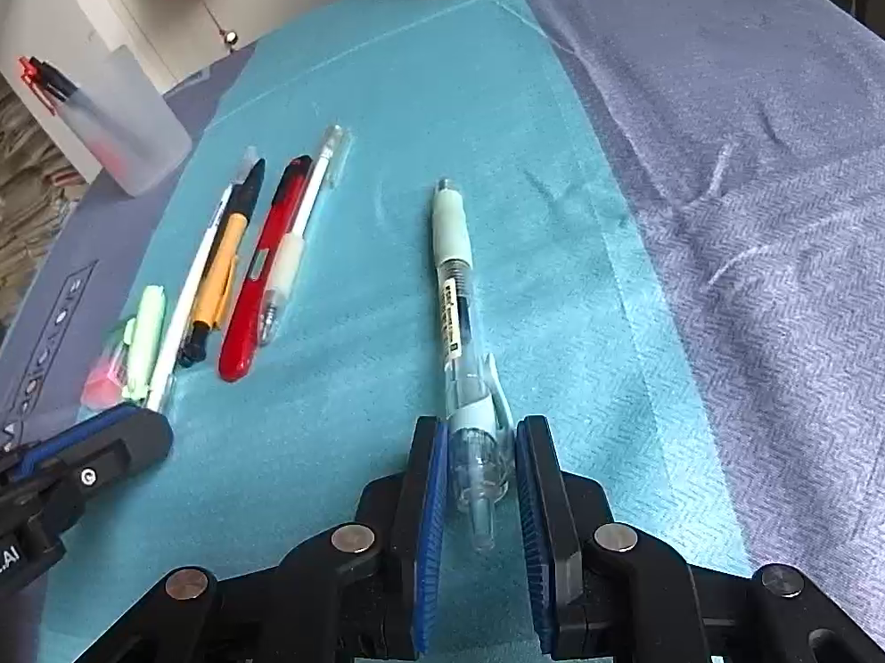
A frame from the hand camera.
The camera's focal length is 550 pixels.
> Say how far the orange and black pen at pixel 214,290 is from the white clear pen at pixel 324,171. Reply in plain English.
Straight line: 75 millimeters.
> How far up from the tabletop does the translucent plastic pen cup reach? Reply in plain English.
Its top is 83 millimeters up.
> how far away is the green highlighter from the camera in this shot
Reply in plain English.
Around 206 millimeters.
